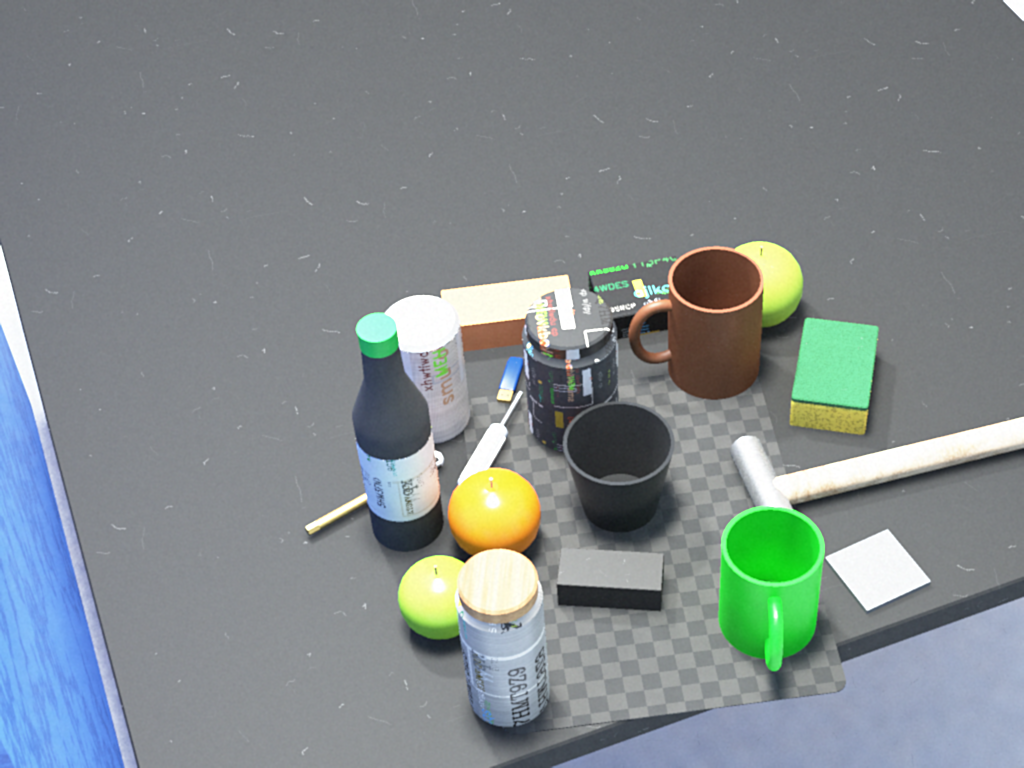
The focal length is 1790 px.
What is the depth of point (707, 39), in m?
1.924
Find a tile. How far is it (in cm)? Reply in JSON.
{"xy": [877, 571], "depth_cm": 142.3}
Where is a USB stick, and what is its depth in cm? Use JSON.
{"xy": [510, 380], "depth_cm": 158.4}
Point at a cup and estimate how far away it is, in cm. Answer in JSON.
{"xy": [619, 456], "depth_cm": 149.6}
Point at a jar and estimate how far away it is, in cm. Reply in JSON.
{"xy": [567, 360], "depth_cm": 144.8}
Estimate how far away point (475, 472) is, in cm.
144.9
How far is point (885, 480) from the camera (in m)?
1.478
